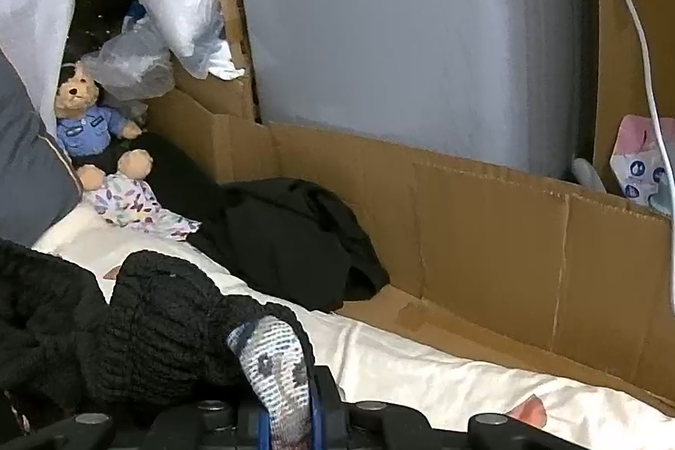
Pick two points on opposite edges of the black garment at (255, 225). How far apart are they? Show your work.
Real size ≈ 15.8 cm
Endpoints: (238, 277), (272, 179)
Size in pixels = √((272 − 238)² + (277 − 179)²) = 104 px
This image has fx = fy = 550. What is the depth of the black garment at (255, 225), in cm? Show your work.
Distance = focal length × real size ÷ size in pixels = 550 × 15.8 ÷ 104 = 83.6 cm
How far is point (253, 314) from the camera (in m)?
0.111
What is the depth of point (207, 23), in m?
0.851
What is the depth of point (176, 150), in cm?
106.6
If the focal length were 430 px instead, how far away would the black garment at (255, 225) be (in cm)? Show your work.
Distance = focal length × real size ÷ size in pixels = 430 × 15.8 ÷ 104 = 65.3 cm
